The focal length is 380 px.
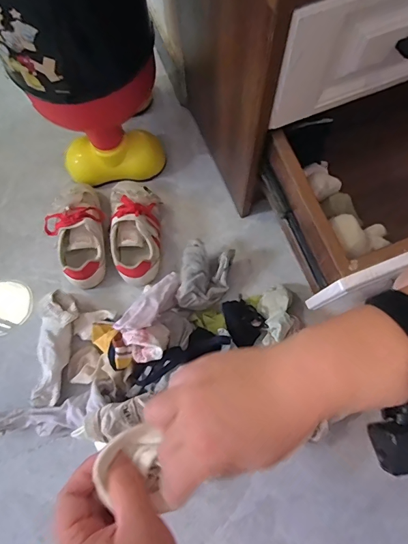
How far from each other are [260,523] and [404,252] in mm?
458

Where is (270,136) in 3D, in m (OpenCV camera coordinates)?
(0.090, -0.183, 0.516)

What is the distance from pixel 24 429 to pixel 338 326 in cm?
58.2

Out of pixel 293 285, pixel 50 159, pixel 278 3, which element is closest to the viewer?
pixel 278 3

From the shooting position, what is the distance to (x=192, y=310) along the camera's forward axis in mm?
669

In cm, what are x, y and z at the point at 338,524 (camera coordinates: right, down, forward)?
(20.3, 38.3, 57.7)

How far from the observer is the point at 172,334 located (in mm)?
624

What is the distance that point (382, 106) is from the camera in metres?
0.64

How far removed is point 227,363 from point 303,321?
0.45m

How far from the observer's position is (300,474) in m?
0.60

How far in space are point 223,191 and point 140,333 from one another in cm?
34.5

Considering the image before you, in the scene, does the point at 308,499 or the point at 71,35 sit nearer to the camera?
the point at 71,35

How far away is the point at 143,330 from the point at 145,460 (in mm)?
299

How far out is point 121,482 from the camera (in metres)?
0.27

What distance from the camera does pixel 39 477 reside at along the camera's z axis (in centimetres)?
62.0

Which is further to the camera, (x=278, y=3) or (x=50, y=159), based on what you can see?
(x=50, y=159)

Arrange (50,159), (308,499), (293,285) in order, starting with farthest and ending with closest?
(50,159)
(293,285)
(308,499)

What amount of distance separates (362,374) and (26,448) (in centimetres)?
59.6

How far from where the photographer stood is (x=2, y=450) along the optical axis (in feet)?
2.05

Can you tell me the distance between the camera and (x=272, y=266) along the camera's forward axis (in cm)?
73.4

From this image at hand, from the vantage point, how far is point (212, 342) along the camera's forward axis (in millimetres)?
612

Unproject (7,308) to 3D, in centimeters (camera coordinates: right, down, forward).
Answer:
(-36.0, 6.7, 69.7)

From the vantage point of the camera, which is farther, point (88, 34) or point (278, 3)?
point (88, 34)
